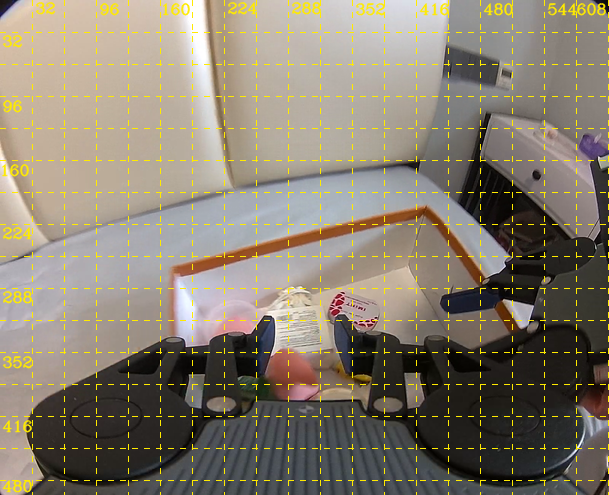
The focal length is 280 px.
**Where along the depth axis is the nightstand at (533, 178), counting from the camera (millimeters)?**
The camera is separated from the nightstand at (533, 178) by 573 millimeters.

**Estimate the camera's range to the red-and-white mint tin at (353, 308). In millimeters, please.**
Looking through the camera, the red-and-white mint tin at (353, 308) is about 350 millimeters away.

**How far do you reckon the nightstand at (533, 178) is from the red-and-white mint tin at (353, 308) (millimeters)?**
As the crow flies, the nightstand at (533, 178) to the red-and-white mint tin at (353, 308) is 661 millimeters.

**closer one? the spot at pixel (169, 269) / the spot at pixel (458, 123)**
Measured from the camera, the closer of the spot at pixel (169, 269) and the spot at pixel (458, 123) is the spot at pixel (169, 269).

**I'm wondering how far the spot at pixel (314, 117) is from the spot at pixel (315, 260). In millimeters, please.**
As the crow flies, the spot at pixel (315, 260) to the spot at pixel (314, 117) is 301 millimeters.

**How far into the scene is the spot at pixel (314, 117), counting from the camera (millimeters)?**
Along the camera's viewing axis, the spot at pixel (314, 117) is 492 millimeters out.

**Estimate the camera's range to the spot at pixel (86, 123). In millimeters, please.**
The estimated depth of the spot at pixel (86, 123) from the camera is 349 millimeters.

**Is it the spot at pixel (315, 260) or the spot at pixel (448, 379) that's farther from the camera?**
Out of the spot at pixel (315, 260) and the spot at pixel (448, 379), the one further from the camera is the spot at pixel (315, 260).

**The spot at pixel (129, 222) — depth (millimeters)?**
In this image, the depth of the spot at pixel (129, 222) is roughly 511 millimeters.

